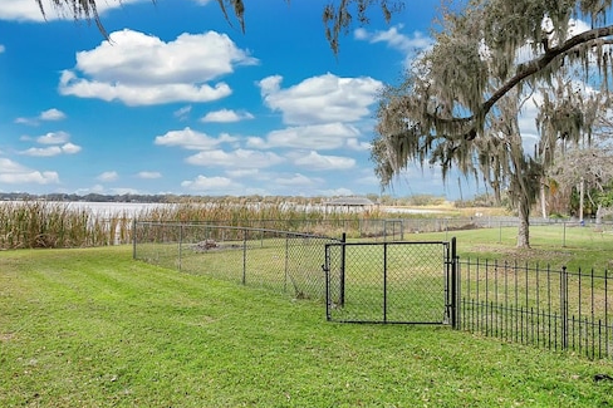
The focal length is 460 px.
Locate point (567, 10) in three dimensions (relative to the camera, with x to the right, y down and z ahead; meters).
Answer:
(4.08, -3.05, 7.32)

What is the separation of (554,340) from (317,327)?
2.90 m

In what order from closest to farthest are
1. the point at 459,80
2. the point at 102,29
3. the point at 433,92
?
the point at 102,29 < the point at 459,80 < the point at 433,92

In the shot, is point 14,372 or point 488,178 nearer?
point 14,372

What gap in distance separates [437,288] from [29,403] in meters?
7.53

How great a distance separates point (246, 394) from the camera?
3.96 meters

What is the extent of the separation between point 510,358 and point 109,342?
4.49m

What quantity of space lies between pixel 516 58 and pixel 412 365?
21.5ft

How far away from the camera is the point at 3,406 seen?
3.66m

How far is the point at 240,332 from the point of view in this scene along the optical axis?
583cm

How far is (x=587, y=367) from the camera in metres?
4.88

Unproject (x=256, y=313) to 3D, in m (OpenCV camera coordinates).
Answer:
(-0.75, 1.62, 6.86)

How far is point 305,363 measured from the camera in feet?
15.7

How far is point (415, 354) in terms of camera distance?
5154mm

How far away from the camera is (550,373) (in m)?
4.69

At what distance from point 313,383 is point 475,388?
4.74 ft

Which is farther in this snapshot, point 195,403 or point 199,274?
point 199,274

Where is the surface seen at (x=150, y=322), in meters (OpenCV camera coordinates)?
(-2.14, 1.61, 6.20)

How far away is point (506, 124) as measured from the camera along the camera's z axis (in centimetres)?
1464

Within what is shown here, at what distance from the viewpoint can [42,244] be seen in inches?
628

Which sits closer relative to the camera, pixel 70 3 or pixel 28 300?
pixel 70 3

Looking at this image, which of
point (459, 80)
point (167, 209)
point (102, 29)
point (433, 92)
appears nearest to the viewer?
point (102, 29)

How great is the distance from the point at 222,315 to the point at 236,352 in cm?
166
